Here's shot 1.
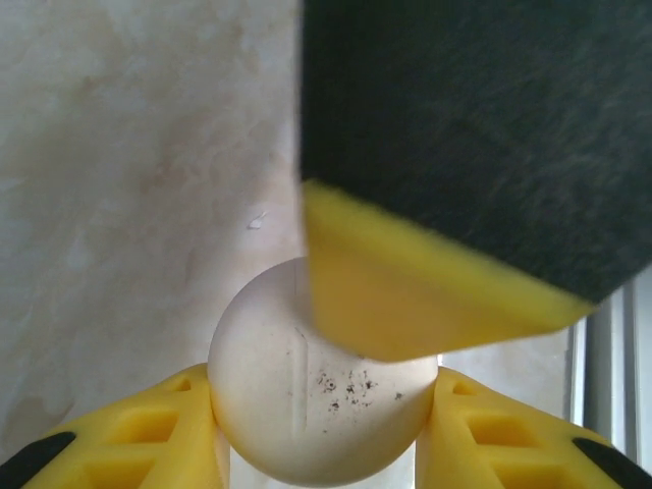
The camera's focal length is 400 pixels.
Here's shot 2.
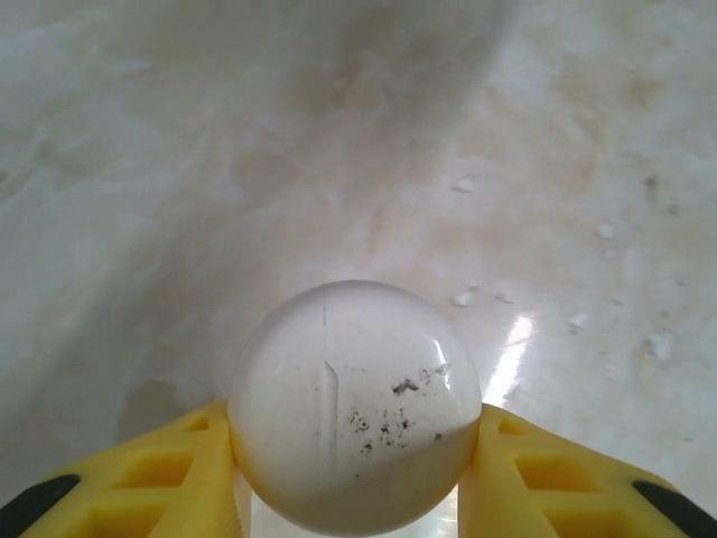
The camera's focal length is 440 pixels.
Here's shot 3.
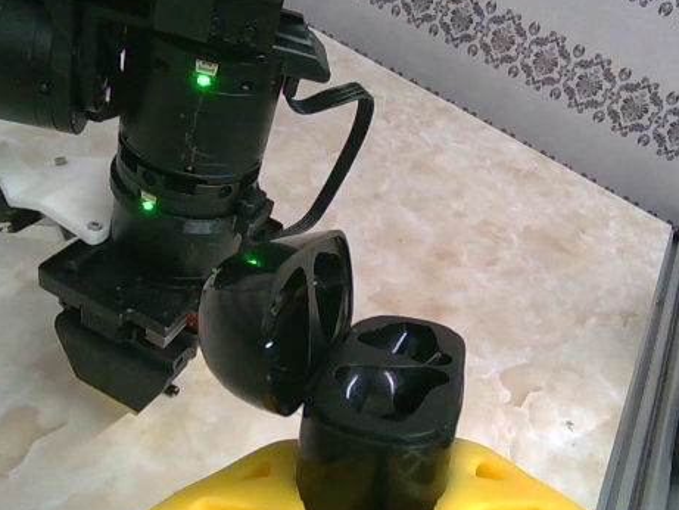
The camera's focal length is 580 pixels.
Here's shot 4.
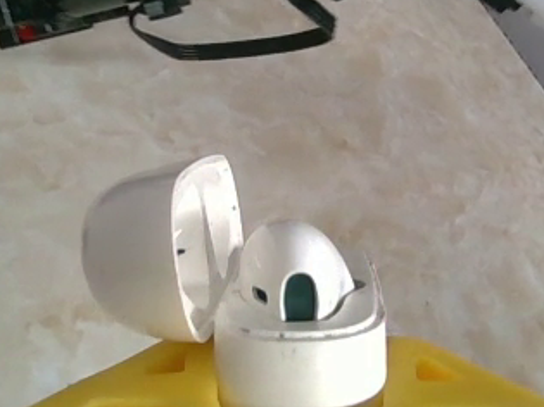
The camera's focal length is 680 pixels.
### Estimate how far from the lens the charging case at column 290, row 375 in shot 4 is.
2.9 inches

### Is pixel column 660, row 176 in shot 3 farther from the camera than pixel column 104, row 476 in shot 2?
yes

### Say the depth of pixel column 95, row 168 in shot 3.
11.2 inches

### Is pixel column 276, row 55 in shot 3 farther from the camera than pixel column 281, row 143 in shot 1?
no

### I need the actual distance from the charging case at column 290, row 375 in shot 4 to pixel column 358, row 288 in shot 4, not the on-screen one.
0.6 inches

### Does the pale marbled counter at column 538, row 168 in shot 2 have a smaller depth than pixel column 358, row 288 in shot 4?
no

